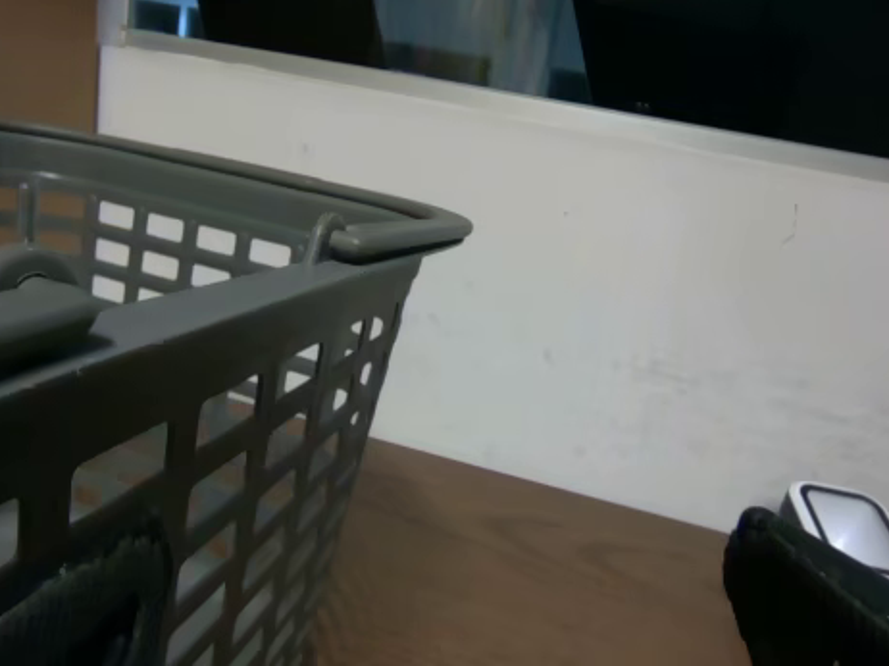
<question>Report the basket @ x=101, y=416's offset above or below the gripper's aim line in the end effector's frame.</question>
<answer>2.3 centimetres up in the tool frame.</answer>
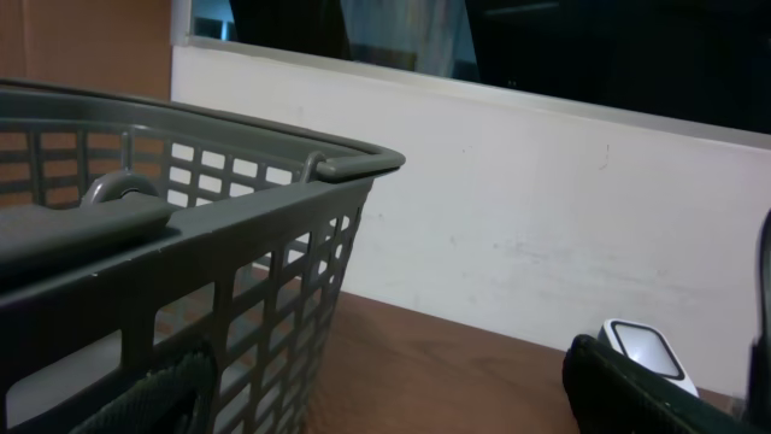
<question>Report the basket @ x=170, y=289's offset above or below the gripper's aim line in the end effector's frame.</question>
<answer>1.9 centimetres up in the tool frame.</answer>
